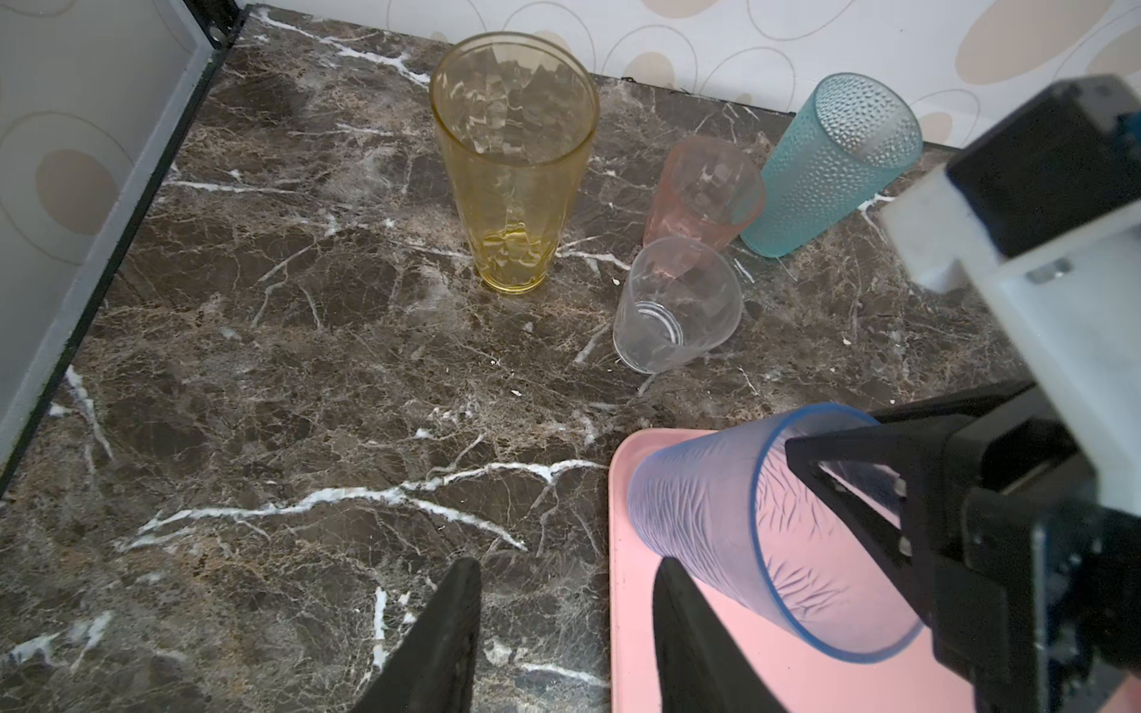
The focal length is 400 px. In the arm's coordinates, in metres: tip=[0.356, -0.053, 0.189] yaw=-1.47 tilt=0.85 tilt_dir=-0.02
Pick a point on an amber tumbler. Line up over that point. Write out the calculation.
Amber tumbler: pixel (513, 199)
Spot straight below the gripper: (524, 549)
Offset right in the picture ~ -0.017 m
Offset up in the picture ~ 0.161 m
Picture right, in the arm's axes = (cos(yaw), sin(yaw)) = (cos(-1.47), sin(-1.47)) = (0.101, -0.995)
Picture up, in the arm's axes = (-sin(yaw), cos(yaw)) = (0.995, 0.101)
Move = offset right * picture right + offset up * picture up = -0.017 * (0.101, -0.995) + 0.161 * (0.995, 0.101) = (0.158, 0.033) m
Goal = tip + move = (0.356, -0.053) + (0.158, 0.033) = (0.514, -0.020) m
Distance to move = sqrt(0.158**2 + 0.033**2) = 0.161 m
Lined up already (within 0.02 m)? 0.161 >= 0.02, so no
